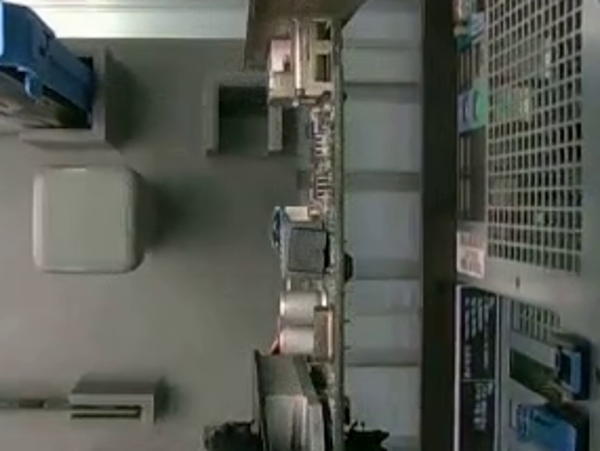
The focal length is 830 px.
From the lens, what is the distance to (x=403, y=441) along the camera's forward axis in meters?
0.374

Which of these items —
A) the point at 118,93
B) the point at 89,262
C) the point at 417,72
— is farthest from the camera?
the point at 417,72

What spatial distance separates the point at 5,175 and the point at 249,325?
12.5 centimetres

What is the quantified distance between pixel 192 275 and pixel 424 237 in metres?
0.101

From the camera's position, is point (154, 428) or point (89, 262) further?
point (154, 428)

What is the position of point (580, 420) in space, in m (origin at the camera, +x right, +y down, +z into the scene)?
(0.078, 0.054, 0.236)

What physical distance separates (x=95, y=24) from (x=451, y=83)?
0.516 ft

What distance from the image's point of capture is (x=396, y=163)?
372mm

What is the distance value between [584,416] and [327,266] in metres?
0.118

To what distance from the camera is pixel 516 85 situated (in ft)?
0.941

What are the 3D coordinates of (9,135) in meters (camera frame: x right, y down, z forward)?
(-0.126, -0.039, 0.351)

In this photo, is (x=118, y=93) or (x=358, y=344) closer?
(x=118, y=93)

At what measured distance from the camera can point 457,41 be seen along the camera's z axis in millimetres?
352

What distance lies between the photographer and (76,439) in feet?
1.170

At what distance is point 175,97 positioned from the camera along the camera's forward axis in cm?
36.1

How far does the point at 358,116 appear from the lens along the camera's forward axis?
370 millimetres

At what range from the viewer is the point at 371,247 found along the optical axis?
1.222 feet

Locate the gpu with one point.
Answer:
(308, 230)
